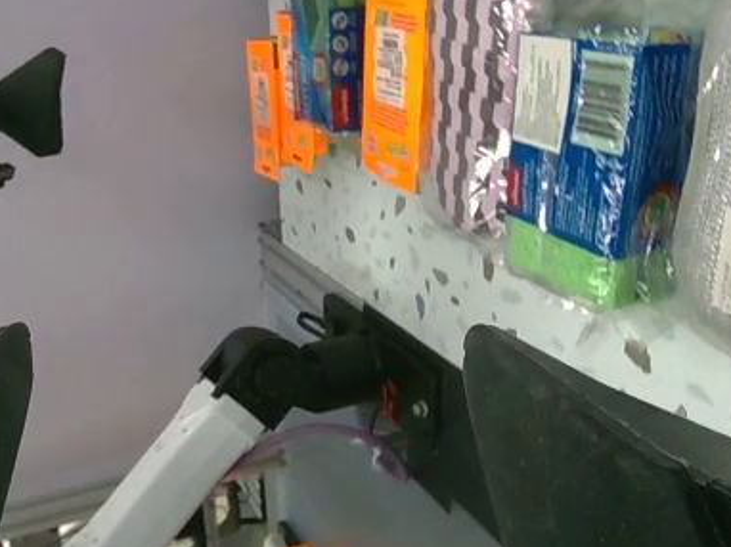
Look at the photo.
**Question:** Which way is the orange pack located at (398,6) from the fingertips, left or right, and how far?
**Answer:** right 9.1 cm

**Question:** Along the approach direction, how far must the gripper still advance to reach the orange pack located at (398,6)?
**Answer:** about 33.2 cm

